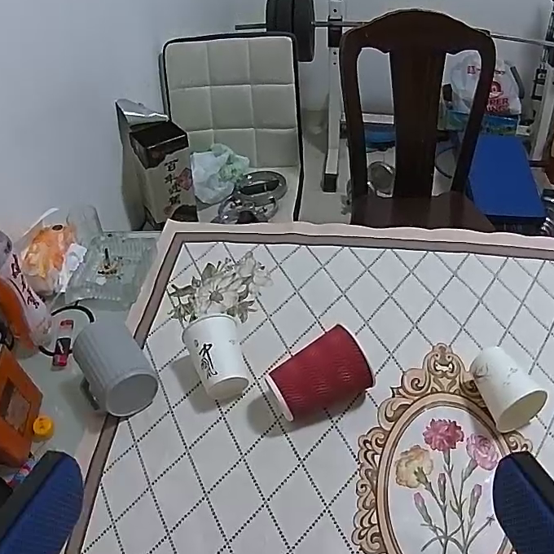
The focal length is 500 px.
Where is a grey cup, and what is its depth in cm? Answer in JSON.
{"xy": [116, 367], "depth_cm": 55.1}
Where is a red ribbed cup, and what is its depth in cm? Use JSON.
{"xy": [320, 384], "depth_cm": 54.0}
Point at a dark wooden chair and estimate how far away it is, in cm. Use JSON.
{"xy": [414, 123], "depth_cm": 122.7}
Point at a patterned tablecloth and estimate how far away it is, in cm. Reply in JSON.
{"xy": [249, 530], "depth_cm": 49.0}
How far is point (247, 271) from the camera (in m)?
0.746
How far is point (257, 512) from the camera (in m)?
0.503
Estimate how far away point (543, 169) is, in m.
2.067
